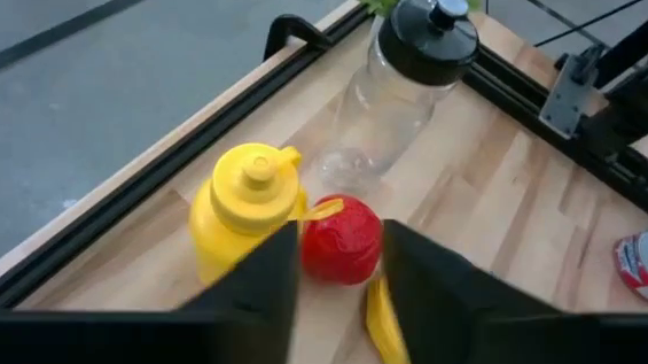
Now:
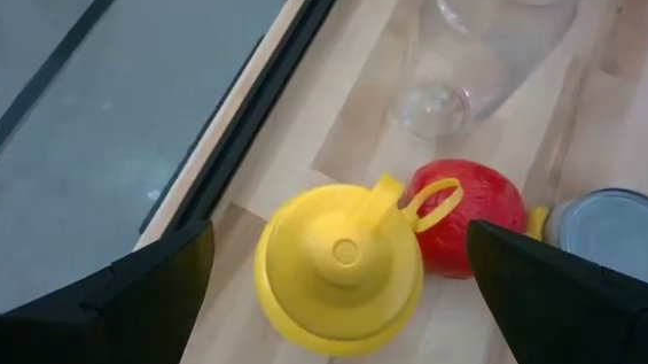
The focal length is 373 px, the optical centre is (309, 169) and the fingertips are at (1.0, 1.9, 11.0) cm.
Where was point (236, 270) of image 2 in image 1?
[159, 240]
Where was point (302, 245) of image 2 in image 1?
[236, 167]
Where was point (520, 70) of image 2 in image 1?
[397, 144]
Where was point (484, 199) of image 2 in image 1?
[358, 220]
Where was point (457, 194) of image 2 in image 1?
[340, 205]
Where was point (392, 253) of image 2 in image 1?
[284, 183]
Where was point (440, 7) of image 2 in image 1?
[356, 91]
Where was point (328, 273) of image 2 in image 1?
[249, 171]
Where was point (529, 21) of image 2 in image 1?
[401, 109]
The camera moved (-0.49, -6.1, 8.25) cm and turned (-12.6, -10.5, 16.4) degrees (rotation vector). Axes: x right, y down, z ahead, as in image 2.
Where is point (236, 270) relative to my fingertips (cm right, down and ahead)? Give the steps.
Match in image 1: (159, 240)
Lens distortion: small
Corrected for the turn = (159, 240) rotated by (12.6, 10.5, -16.4) degrees = (248, 184)
Shift in y = 184 − 270 = -86 px
Pixels from centre = 184 − 169 = 15 px
Depth = (focal length × move down − pixels from centre × move ahead) ÷ shift = (373 × (-6.1) − 15 × 8.25) ÷ (-86) = (-2275.3 − 123.75) ÷ (-86) = -2399.05 ÷ (-86) = 27.9 cm
Right of the camera = (x − centre x) × depth ÷ focal length = (236 − 309) × 27.9 ÷ 373 = -5.5 cm
Down from the camera = (y − centre y) × depth ÷ focal length = (270 − 169) × 27.9 ÷ 373 = 7.6 cm
From the fingertips = (right, down, depth) − fingertips = (-5.5, 7.6, 27.9) − (1.0, 1.9, 11.0) = (-6.5, 5.7, 16.9) cm
Between the fingers? no
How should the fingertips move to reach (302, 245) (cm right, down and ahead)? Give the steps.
Match in image 1: (236, 167)
Lens distortion: small
Corrected for the turn = (236, 167) rotated by (12.6, 10.5, -16.4) degrees = (294, 97)
Shift in y = 97 − 245 = -148 px
Pixels from centre = 97 − 169 = -72 px
Depth = (focal length × move down − pixels from centre × move ahead) ÷ shift = (373 × (-6.1) − (-72) × 8.25) ÷ (-148) = (-2275.3 − (-594)) ÷ (-148) = -1681.3 ÷ (-148) = 11.4 cm
Right of the camera = (x − centre x) × depth ÷ focal length = (302 − 309) × 11.4 ÷ 373 = -0.2 cm
Down from the camera = (y − centre y) × depth ÷ focal length = (245 − 169) × 11.4 ÷ 373 = 2.3 cm
From the fingertips = (right, down, depth) − fingertips = (-0.2, 2.3, 11.4) − (1.0, 1.9, 11.0) = (-1.2, 0.4, 0.4) cm
Between the fingers? yes
